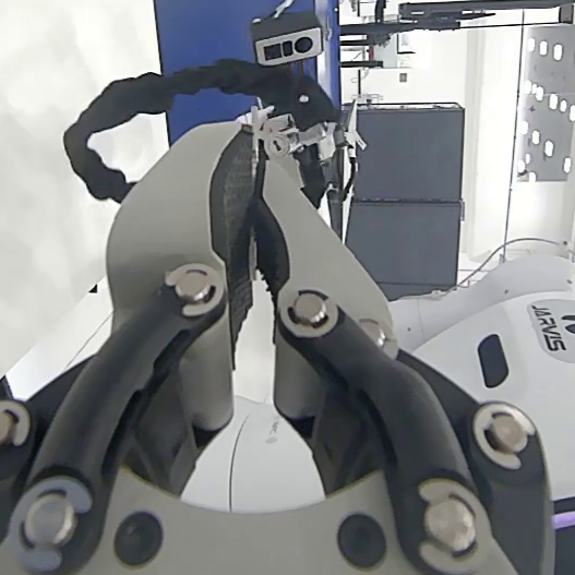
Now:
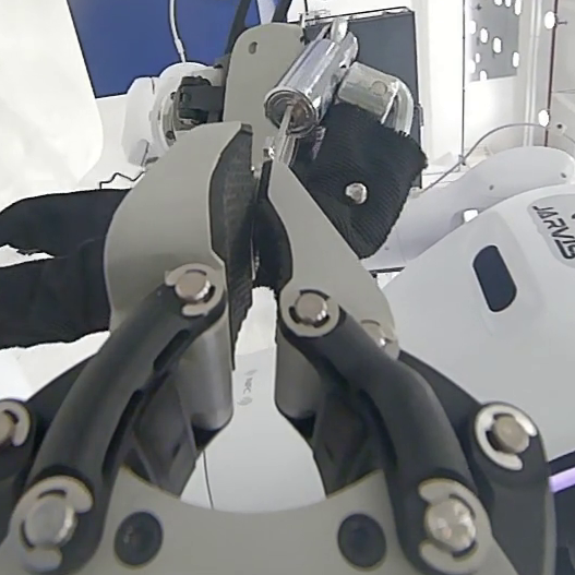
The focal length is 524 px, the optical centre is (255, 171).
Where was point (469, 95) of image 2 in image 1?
[516, 195]
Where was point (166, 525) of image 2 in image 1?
on the gripper
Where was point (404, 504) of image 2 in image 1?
on the gripper
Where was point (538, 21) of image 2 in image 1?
out of view
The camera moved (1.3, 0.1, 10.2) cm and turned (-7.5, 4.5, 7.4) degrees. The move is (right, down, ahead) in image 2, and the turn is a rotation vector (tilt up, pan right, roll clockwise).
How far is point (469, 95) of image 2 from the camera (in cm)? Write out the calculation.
In image 1: (516, 195)
Lens distortion: small
Without the rotation = (516, 195) rotated by (7.5, -4.5, -7.4) degrees = (465, 96)
Disparity in x = 465 - 469 = -4 px, too small to triangulate
Depth ≈ 691.4 cm
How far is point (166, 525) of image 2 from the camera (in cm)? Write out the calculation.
In image 1: it moves with the camera, so can't triangulate
Depth ≈ 6.0 cm
